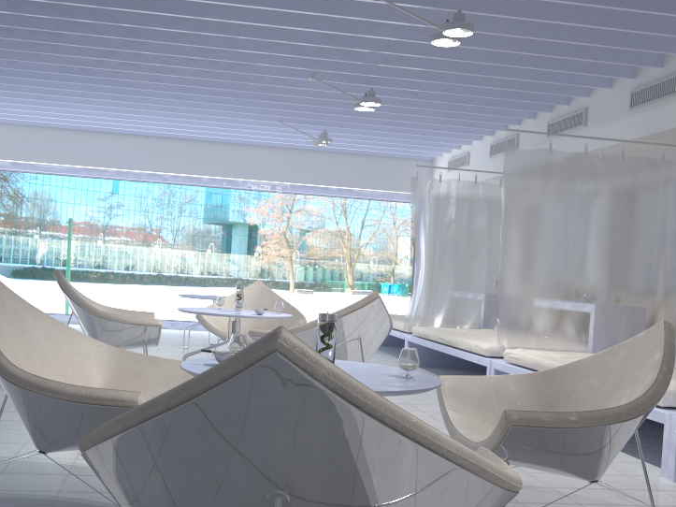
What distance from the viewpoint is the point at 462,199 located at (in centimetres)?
831

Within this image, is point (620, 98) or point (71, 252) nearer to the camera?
point (620, 98)

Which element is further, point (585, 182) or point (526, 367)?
point (585, 182)

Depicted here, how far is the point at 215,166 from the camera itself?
10653mm

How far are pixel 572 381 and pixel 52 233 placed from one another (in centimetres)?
1011

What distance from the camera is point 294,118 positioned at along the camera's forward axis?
9.06m

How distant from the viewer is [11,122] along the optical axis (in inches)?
399

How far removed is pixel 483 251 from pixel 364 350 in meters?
3.45

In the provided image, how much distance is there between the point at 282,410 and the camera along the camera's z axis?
1.27 meters

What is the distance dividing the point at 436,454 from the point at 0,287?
6.61 ft

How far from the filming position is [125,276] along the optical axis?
1213 cm

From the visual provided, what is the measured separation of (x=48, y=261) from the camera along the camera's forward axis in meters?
11.9

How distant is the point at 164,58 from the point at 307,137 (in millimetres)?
3571

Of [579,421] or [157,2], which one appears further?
[157,2]

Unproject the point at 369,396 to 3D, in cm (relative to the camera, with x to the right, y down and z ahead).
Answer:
(5, 22, 129)

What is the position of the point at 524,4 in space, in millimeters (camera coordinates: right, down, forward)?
(1112, -1491, 5093)

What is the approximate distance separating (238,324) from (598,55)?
3151 millimetres

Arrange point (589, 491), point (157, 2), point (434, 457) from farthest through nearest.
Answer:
point (157, 2) → point (589, 491) → point (434, 457)

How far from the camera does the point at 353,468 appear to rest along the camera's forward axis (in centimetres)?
133

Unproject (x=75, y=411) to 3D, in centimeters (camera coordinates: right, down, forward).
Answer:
(-76, 46, 236)

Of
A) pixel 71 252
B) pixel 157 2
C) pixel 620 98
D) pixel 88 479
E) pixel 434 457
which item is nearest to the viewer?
pixel 434 457

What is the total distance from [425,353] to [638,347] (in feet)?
17.0

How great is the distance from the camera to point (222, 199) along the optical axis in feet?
40.8
